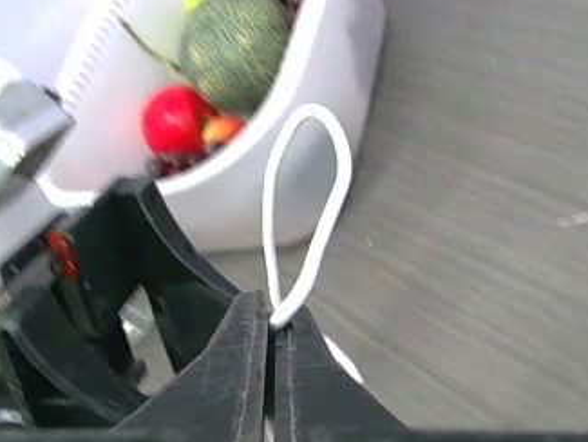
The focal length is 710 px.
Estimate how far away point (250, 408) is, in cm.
8.8
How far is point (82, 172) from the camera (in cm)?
65.1
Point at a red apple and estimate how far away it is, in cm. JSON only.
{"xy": [176, 115], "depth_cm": 68.5}
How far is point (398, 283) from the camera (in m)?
0.534
